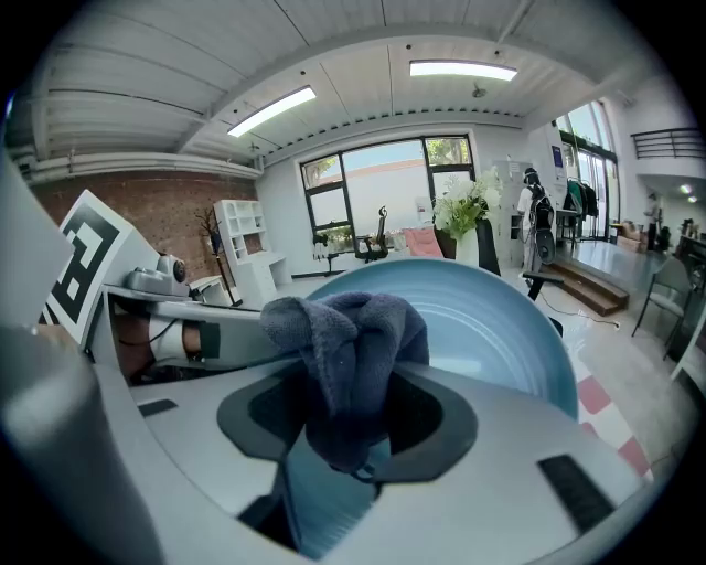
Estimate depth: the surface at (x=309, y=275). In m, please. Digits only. 3.68
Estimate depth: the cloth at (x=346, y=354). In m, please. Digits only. 0.07
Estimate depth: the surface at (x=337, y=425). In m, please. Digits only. 0.07
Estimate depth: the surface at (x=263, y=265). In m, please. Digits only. 2.79
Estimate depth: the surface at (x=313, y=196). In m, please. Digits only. 3.33
